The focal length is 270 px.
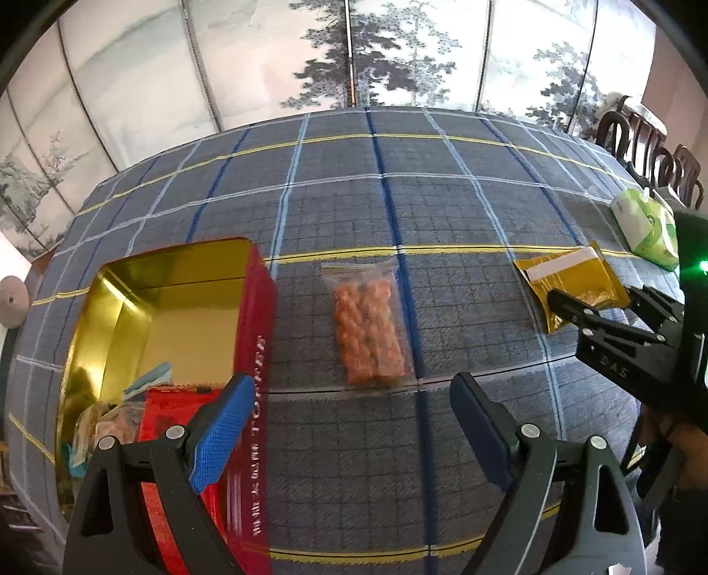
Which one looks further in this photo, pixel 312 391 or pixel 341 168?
pixel 341 168

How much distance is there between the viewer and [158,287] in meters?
0.207

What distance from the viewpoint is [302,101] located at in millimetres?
717

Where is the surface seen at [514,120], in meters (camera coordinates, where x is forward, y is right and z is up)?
(0.390, 0.327, 0.365)

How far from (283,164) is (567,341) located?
0.350 m

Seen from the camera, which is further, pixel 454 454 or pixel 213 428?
pixel 454 454

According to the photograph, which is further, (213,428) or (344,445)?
(344,445)

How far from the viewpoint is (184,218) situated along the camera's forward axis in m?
0.262

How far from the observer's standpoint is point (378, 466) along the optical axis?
0.136 metres

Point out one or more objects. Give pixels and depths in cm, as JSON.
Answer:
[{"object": "red tin", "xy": [252, 354], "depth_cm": 14.3}, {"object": "orange snack bag", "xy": [370, 327], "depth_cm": 16.4}]

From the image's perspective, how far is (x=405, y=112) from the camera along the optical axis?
1.238 feet

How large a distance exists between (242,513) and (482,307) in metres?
0.200

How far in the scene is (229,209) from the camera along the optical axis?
260 millimetres

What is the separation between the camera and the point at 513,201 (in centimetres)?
24.8

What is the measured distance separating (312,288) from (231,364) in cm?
8.1

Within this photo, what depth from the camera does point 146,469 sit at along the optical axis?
0.051m

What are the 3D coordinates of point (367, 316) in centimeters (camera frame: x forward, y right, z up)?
(16.8, 0.9, -1.0)

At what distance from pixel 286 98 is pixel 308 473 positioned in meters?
0.975
